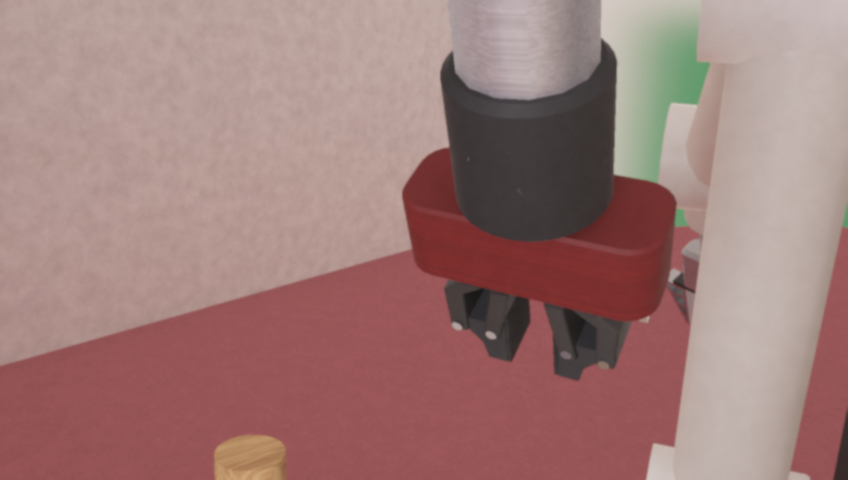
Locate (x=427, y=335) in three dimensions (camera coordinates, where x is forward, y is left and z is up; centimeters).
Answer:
(369.5, -1.5, -41.6)

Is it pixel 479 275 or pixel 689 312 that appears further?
pixel 689 312

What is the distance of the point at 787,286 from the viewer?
20.43 inches

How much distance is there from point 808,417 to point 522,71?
3.244 meters

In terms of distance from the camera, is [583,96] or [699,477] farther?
[699,477]

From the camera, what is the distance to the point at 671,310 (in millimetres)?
4130

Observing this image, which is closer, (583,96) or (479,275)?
(583,96)

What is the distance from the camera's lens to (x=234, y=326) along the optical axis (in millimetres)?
3701

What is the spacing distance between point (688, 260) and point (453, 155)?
2.453 ft

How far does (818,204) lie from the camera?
1.630 feet

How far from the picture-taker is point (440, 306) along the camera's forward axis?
404.8 centimetres

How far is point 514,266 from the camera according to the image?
0.304 m

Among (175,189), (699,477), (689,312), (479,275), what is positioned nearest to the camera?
(479,275)

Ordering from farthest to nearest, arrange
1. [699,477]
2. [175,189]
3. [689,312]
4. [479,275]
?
[175,189] > [689,312] > [699,477] > [479,275]

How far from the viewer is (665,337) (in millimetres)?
3788

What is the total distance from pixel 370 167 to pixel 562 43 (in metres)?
4.329

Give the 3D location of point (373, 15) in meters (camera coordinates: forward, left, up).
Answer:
(4.321, 0.257, 1.143)

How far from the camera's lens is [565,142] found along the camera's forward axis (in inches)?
10.02

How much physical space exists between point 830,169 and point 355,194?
405.9cm

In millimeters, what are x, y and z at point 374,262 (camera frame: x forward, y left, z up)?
(4670, 272, -124)

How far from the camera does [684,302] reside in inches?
40.90

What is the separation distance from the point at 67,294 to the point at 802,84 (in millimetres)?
3344

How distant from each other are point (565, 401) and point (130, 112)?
2052mm
